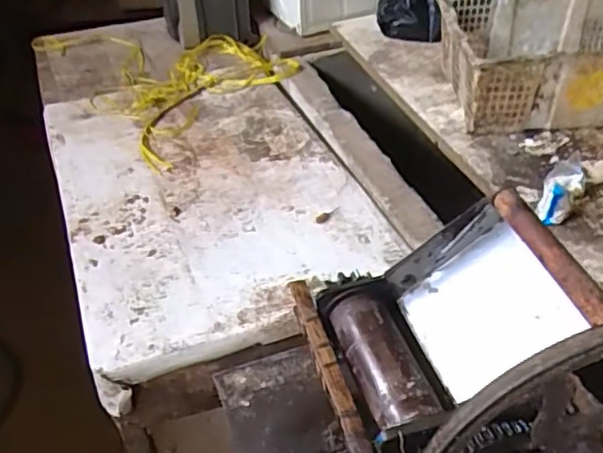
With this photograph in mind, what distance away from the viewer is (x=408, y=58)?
1483mm

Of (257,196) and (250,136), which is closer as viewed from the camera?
(257,196)

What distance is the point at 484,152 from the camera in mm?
1184

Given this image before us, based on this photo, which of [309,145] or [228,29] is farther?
[228,29]

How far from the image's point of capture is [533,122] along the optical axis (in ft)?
3.997

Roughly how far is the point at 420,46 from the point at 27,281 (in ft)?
4.875

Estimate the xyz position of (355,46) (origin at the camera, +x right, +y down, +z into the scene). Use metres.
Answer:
(0.140, -0.463, 1.626)

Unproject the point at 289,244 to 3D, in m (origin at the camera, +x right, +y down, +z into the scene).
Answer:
(-0.022, 0.033, 1.042)

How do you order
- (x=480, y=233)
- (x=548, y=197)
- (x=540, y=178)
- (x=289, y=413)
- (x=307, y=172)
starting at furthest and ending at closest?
(x=307, y=172) → (x=540, y=178) → (x=548, y=197) → (x=289, y=413) → (x=480, y=233)

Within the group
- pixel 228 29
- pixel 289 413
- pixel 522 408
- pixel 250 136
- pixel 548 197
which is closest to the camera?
pixel 522 408

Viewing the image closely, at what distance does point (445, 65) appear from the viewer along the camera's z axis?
138.2cm

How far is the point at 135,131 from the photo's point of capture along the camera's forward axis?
1.381 metres

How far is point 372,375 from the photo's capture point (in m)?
0.515

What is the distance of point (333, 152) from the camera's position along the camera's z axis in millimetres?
1268

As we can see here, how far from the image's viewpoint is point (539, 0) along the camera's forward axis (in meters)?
1.385

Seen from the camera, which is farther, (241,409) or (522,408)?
(241,409)

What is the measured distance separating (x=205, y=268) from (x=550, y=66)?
72.7 cm

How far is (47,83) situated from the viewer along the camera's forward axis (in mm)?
1649

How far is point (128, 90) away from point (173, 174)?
0.422 m

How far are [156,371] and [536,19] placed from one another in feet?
3.750

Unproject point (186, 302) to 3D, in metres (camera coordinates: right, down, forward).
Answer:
(-0.183, 0.123, 0.949)

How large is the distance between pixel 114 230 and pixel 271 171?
33.7 cm

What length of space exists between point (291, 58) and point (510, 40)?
1.784ft
